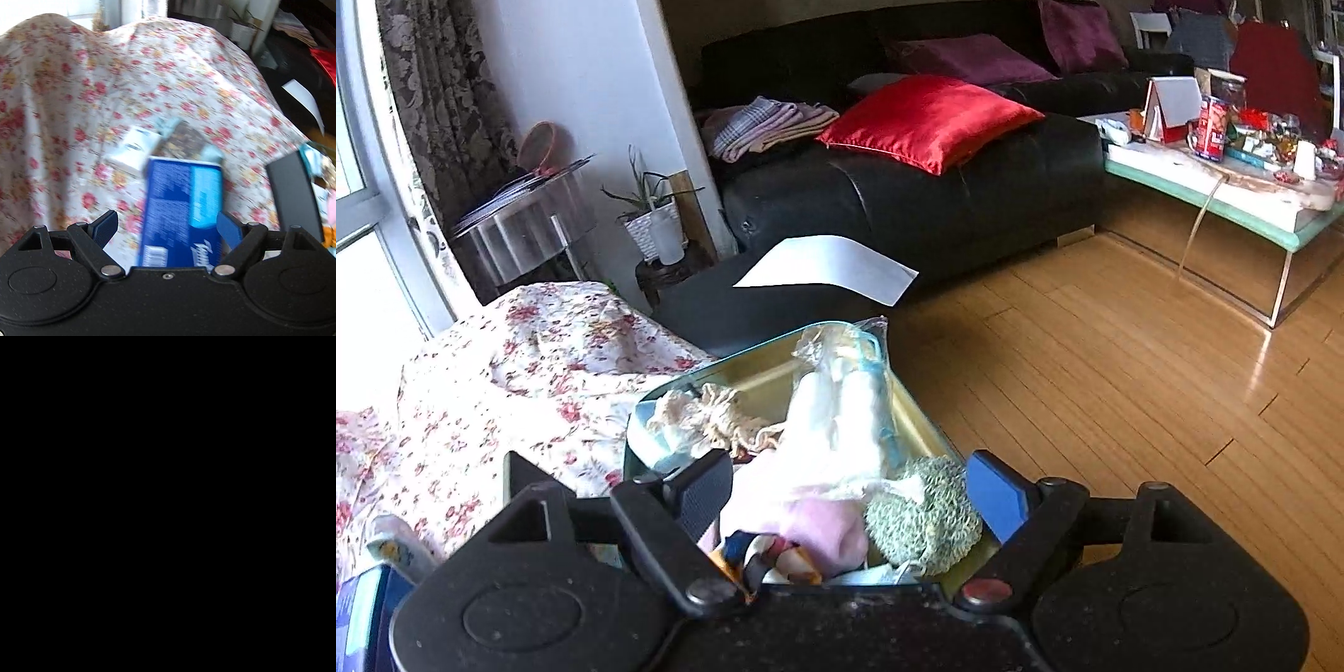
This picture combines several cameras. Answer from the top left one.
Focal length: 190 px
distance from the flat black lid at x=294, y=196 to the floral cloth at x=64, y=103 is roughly 402 millimetres
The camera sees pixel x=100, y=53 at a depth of 341 millimetres.
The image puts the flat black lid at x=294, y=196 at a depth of 251 millimetres.
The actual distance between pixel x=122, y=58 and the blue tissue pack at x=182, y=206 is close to 385 millimetres.
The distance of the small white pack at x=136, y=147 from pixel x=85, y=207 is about 113 millimetres.
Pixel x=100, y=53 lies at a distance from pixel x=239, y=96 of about 315 millimetres.
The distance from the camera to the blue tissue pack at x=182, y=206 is 208 millimetres.
